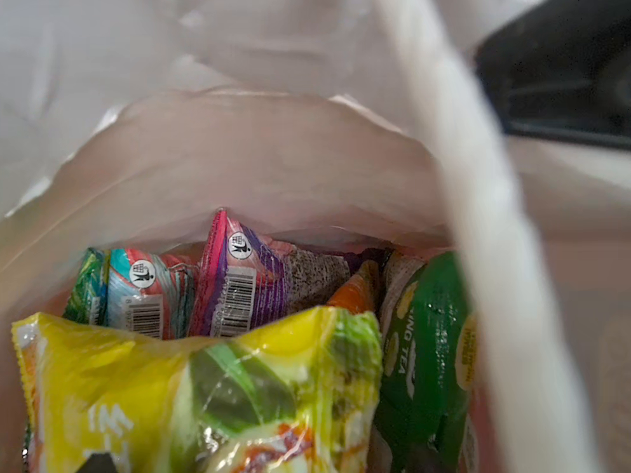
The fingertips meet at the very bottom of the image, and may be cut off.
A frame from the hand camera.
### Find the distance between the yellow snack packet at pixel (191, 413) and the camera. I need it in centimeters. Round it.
8 cm

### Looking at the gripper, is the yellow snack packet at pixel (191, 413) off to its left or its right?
Left

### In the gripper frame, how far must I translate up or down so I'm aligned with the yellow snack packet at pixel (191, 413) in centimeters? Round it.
2 cm up

